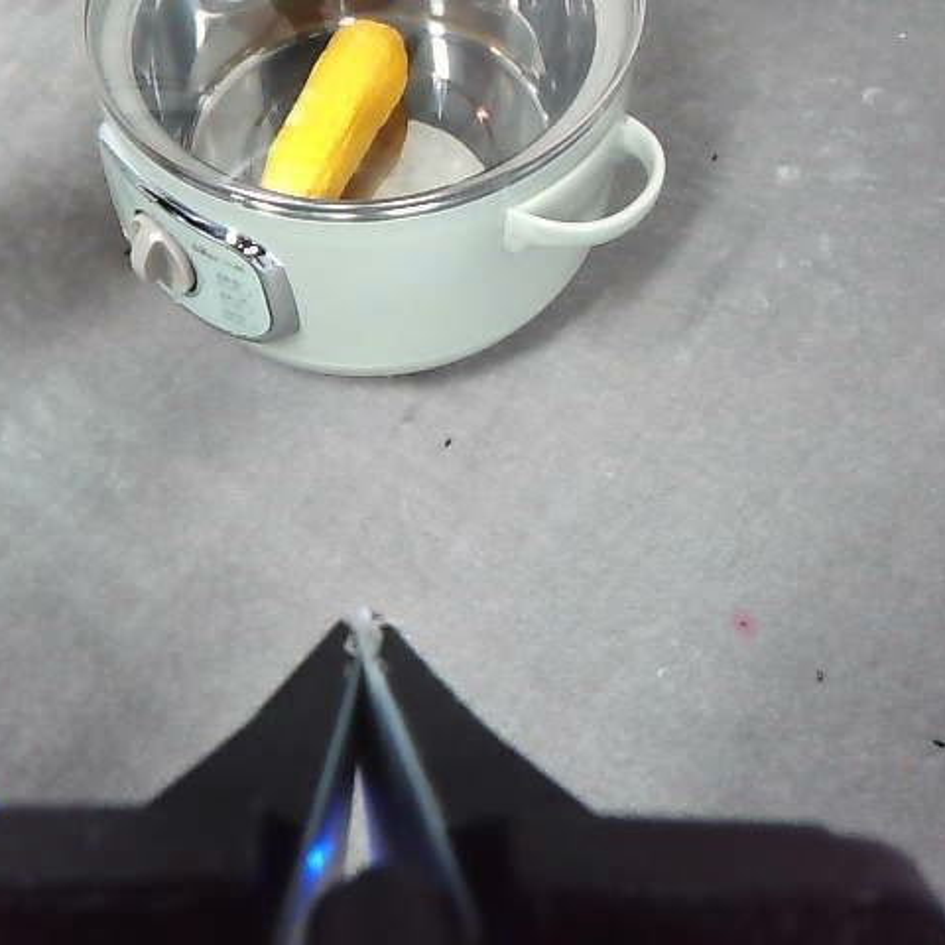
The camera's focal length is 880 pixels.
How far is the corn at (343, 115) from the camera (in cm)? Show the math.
Physical span ≈ 4.2 cm
Endpoints: (301, 92), (379, 135)
Apparent span = sqrt((379 - 301)^2 + (135 - 92)^2) = 89 px
Depth = focal length * physical span / apparent span = 880 * 4.2 / 89 = 41.5 cm
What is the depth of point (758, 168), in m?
0.51
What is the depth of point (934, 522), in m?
0.41
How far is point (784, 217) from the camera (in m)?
0.49
